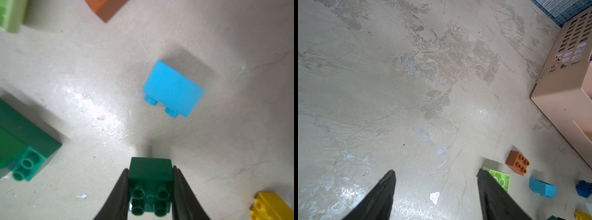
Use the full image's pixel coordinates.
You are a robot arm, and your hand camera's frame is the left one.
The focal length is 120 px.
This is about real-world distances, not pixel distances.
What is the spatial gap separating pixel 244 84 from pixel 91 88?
0.126m

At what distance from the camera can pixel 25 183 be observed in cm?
13.6

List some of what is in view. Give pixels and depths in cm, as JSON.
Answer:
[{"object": "yellow brick", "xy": [274, 206], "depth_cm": 11.6}, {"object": "small dark green brick", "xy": [151, 183], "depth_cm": 8.5}, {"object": "light blue brick", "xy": [173, 88], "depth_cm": 7.1}]

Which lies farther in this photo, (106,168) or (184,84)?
(106,168)

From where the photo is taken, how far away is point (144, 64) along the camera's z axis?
0.098 m

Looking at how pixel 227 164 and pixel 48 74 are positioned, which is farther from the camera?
pixel 227 164

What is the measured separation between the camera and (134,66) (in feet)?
0.323

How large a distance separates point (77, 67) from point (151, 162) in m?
0.091

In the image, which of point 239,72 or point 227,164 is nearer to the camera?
point 239,72

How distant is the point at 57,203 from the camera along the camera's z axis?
0.143 metres

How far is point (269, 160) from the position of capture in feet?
0.393

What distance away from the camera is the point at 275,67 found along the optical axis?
0.095m

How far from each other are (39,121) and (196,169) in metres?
0.155

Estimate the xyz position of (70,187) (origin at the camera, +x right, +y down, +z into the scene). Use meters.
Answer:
(-0.081, 0.077, 0.136)

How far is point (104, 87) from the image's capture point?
10.4 centimetres

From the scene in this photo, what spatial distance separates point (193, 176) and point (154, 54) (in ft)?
0.385

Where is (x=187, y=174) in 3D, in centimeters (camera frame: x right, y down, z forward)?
(4.2, 6.3, 12.8)

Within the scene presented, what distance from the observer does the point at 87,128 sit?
115 mm
